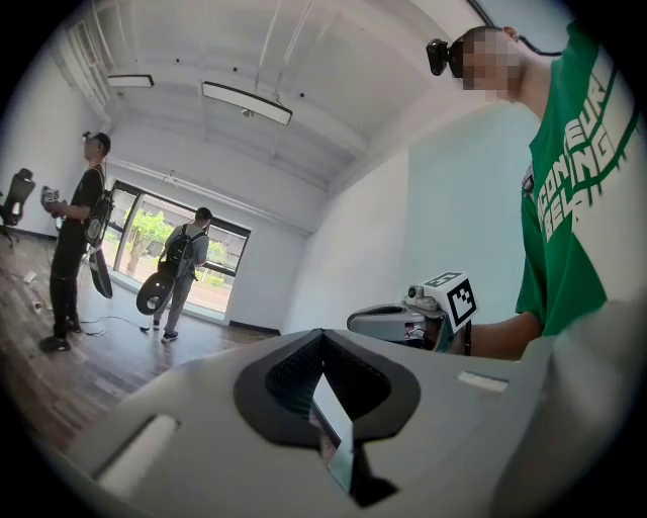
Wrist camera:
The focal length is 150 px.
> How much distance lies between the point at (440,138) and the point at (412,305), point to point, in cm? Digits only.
155.6
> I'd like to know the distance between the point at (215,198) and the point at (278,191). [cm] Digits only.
120.6
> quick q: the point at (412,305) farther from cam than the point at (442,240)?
No.
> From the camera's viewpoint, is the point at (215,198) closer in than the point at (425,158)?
No.
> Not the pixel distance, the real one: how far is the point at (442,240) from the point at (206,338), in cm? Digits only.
285.3
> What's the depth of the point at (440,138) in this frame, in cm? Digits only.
92.1
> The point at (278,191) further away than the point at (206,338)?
Yes.
